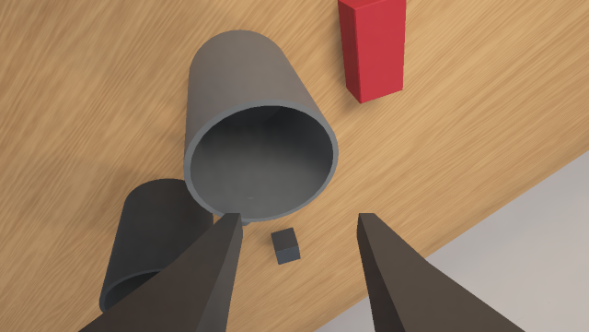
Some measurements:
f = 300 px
distance from the box seen at column 373, row 46 to the cube seen at column 285, row 245 is roughly 9.0 inches
As far as I can tell, the cube seen at column 285, row 245 is 13.3 inches from the camera.
The range from the camera to the box seen at column 373, row 46 is 8.0 inches.
From where the picture was taken, the mug seen at column 253, row 142 is about 9.1 inches away.
